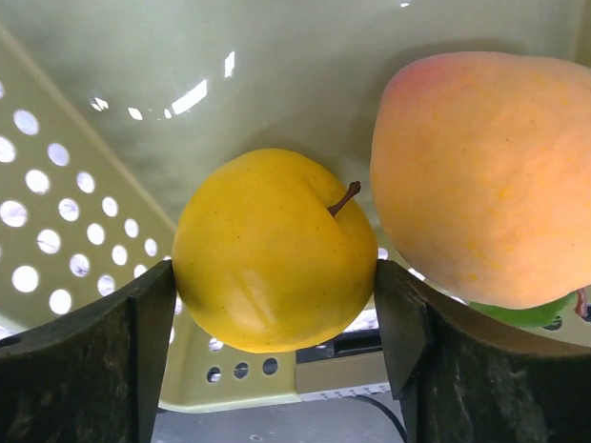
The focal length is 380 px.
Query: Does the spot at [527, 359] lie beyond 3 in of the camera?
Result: no
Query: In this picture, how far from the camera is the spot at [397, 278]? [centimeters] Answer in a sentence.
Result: The spot at [397, 278] lies at roughly 11.7 cm from the camera.
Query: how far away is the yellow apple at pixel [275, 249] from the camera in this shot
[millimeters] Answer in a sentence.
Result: The distance from the camera to the yellow apple at pixel [275, 249] is 115 mm.
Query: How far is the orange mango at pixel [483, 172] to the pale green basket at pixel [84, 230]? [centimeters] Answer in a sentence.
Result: The distance from the orange mango at pixel [483, 172] to the pale green basket at pixel [84, 230] is 14.1 cm.
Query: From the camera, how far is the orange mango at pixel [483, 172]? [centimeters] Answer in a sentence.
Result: The depth of the orange mango at pixel [483, 172] is 10.5 cm.
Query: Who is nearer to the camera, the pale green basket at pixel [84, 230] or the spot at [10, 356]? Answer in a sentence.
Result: Between the pale green basket at pixel [84, 230] and the spot at [10, 356], the one more in the foreground is the spot at [10, 356].
